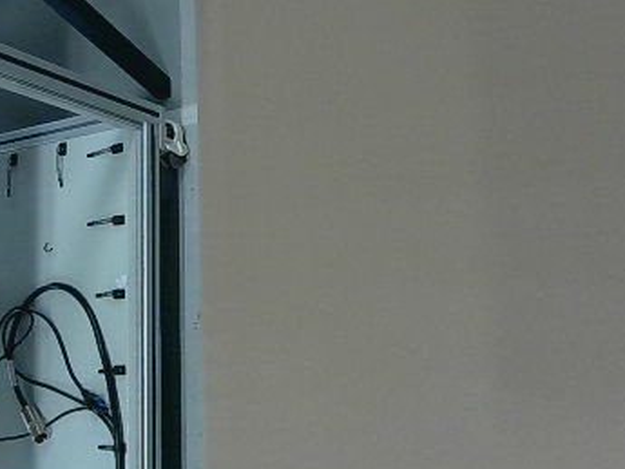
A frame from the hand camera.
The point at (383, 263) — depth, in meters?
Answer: 0.457
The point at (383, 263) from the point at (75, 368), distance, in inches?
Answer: 29.6
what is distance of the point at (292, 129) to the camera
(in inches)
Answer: 19.2
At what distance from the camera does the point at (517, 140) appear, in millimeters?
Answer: 436
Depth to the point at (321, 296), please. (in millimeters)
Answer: 470
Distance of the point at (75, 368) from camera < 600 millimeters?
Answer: No.
